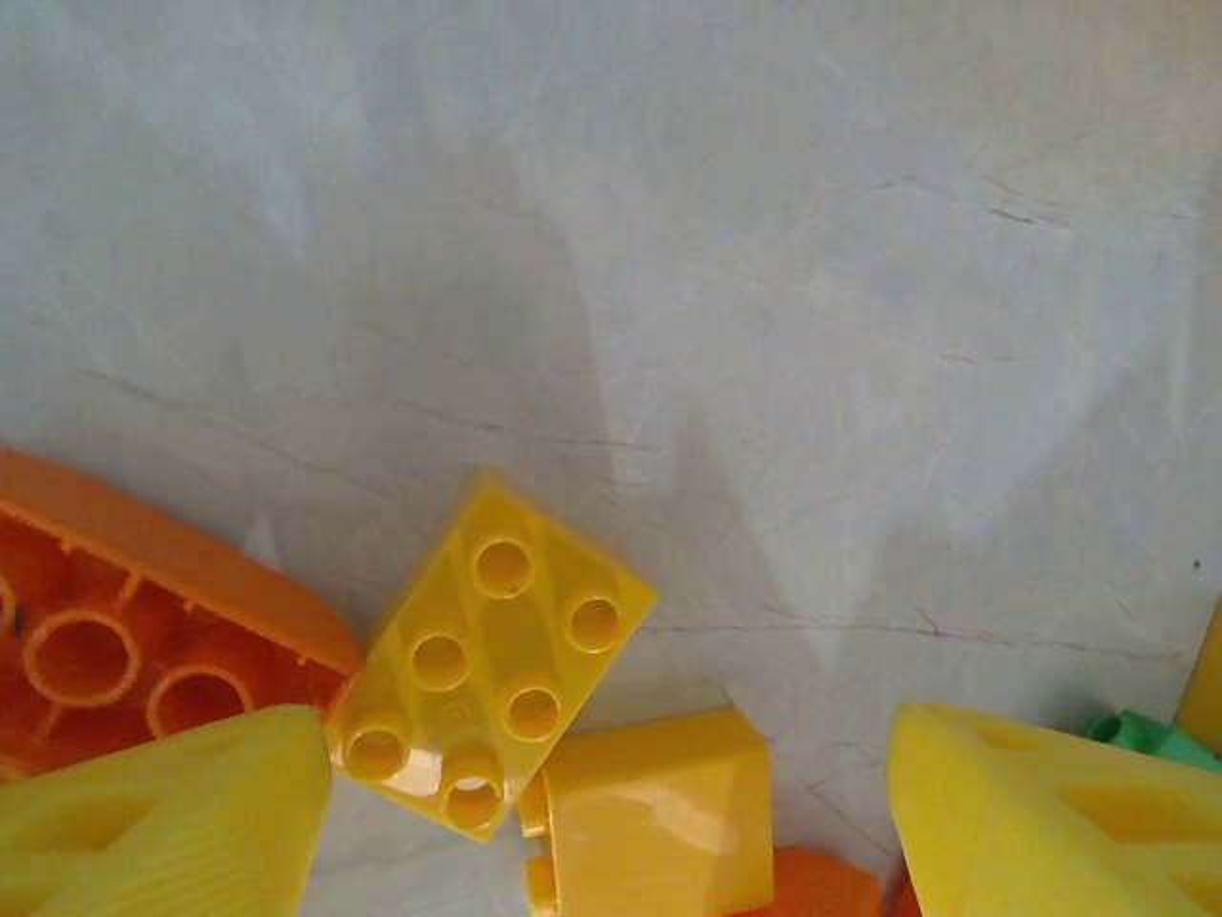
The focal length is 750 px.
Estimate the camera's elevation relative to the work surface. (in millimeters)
The camera is at 124 mm.

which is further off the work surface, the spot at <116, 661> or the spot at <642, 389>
The spot at <116, 661> is higher.

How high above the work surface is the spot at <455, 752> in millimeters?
Its height is 18 mm.

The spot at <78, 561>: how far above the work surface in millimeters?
It's 18 mm up.

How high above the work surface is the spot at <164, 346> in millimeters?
Its height is 0 mm.

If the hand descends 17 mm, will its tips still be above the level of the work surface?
yes

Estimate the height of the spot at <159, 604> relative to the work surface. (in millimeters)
Its height is 19 mm.

